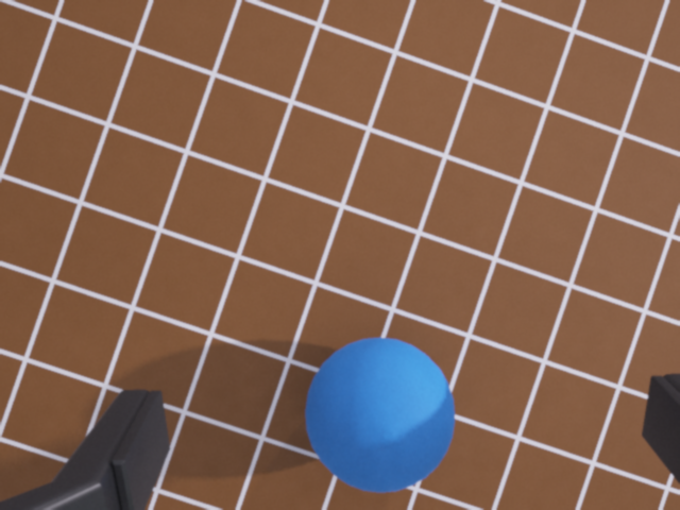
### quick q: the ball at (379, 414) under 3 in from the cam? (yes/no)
no

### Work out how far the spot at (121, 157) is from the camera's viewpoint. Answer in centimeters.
around 13.9 cm

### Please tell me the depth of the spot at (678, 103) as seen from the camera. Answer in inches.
around 5.7 in

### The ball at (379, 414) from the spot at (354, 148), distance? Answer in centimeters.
around 6.3 cm

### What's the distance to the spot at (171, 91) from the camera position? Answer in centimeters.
around 13.9 cm

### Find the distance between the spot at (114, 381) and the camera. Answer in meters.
around 0.139 m

